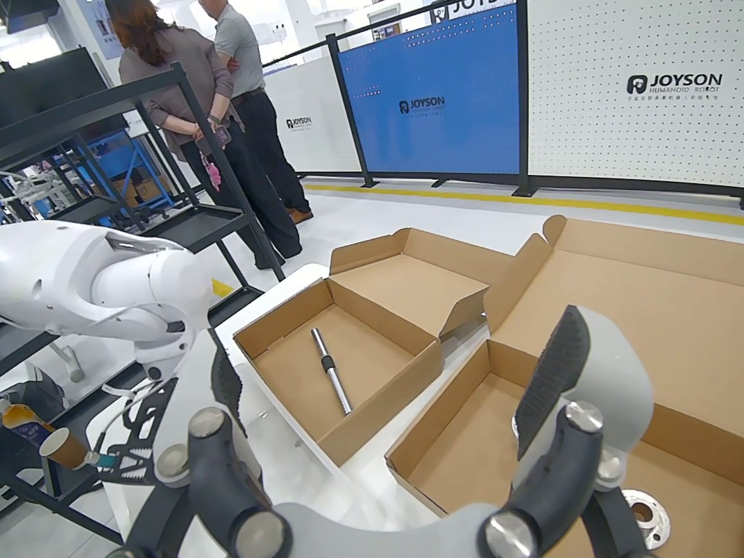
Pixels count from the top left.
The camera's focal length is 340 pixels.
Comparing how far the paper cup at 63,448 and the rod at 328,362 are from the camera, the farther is the paper cup.
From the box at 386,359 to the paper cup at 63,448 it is 71.3 cm.
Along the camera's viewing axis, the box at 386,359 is 53.9 cm out.
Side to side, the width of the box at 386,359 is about 21.5 cm.
